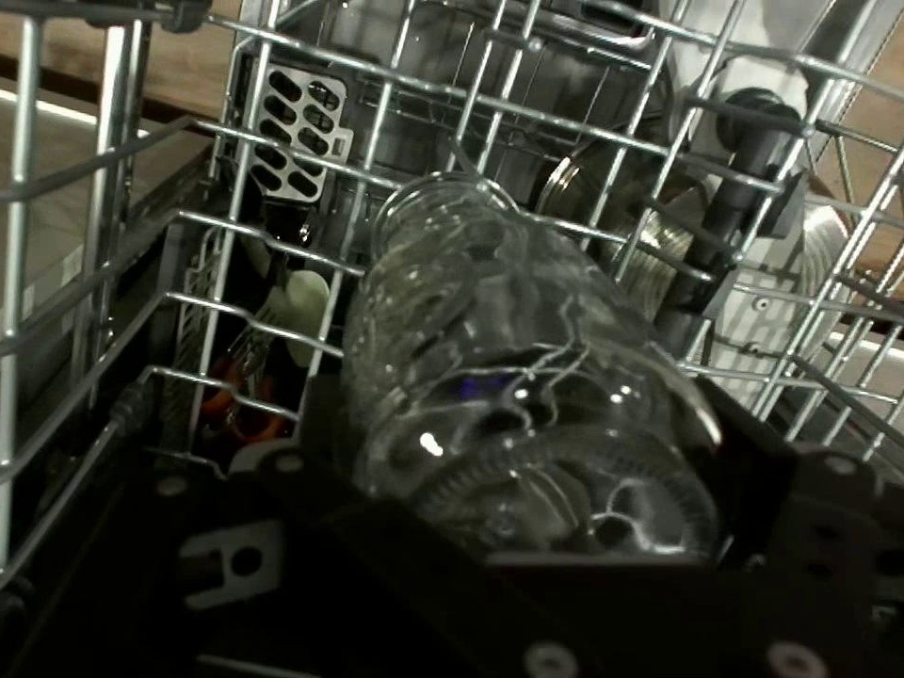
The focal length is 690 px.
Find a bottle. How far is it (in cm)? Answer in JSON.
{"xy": [527, 411], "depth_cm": 12.3}
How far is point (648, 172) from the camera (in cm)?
30.9
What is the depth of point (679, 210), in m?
0.311
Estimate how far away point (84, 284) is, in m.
0.215
